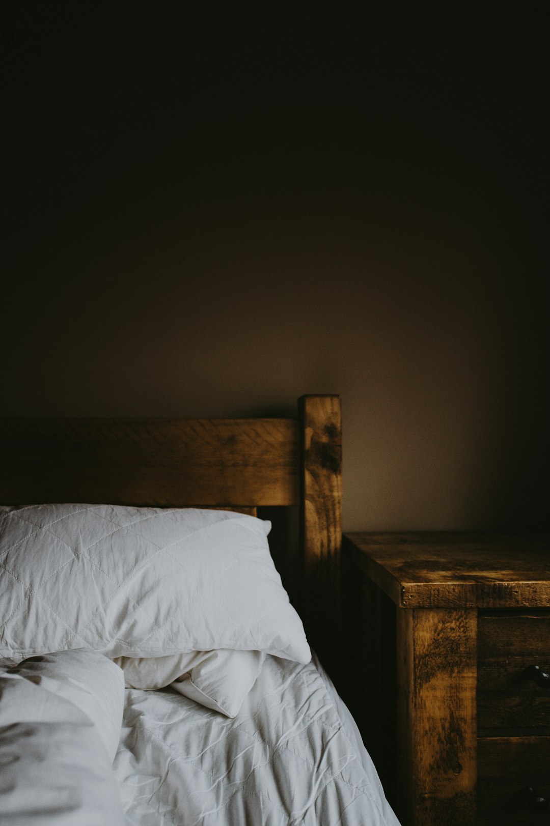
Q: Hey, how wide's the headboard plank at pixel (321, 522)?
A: 0.09 meters
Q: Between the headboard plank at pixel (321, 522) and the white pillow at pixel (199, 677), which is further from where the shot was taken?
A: The headboard plank
